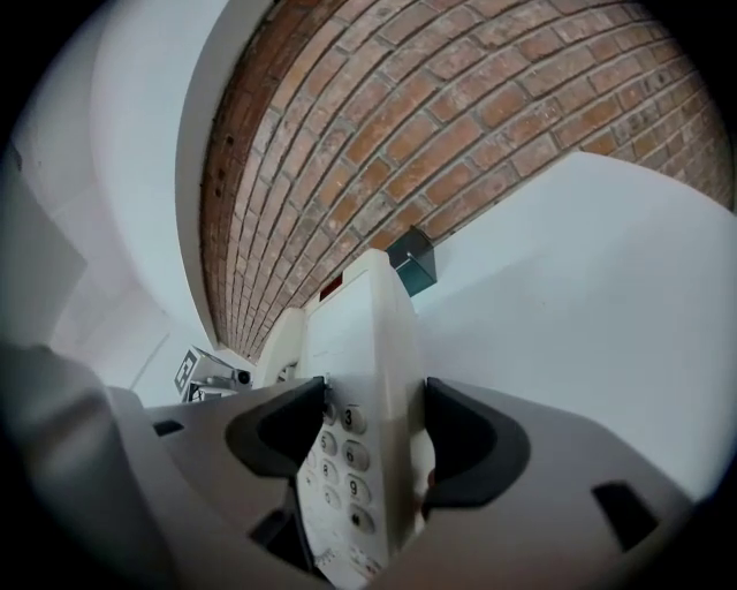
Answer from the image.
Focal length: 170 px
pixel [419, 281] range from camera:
314 mm
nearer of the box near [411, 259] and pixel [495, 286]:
pixel [495, 286]
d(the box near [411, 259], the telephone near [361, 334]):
229 mm
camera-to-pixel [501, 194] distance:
282 mm
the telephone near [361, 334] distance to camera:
88 mm
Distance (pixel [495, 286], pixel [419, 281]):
133 mm
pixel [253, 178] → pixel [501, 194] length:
624 mm
